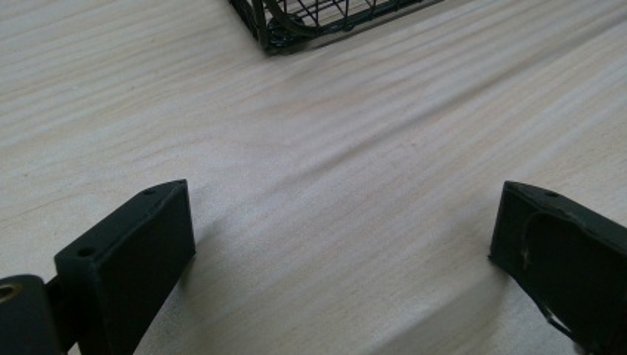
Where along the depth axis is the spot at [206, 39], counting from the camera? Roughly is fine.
15 centimetres
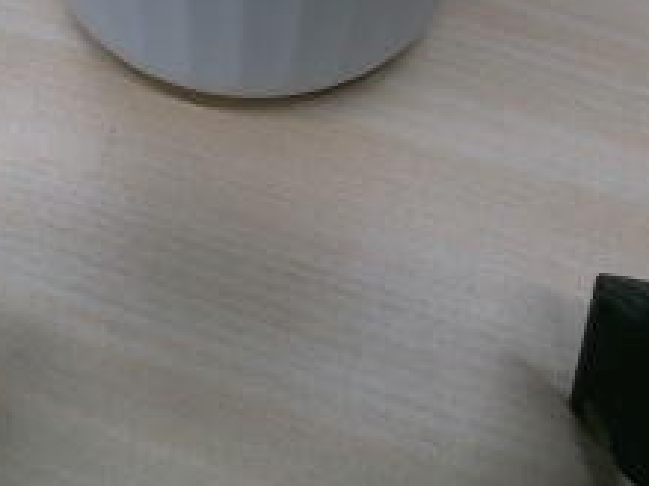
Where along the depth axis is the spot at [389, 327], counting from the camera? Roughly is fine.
13 centimetres
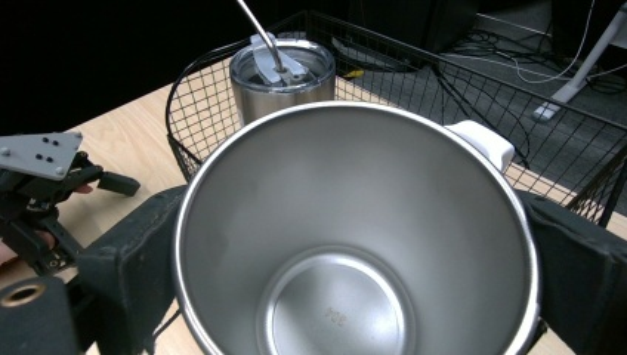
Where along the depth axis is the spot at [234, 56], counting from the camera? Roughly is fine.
27 centimetres
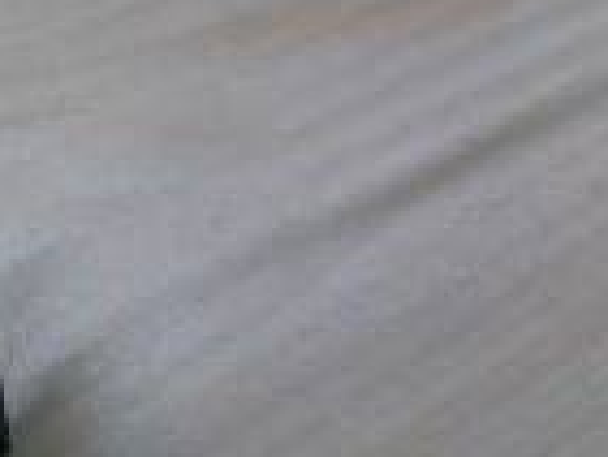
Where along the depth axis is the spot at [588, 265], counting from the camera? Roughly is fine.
11 centimetres
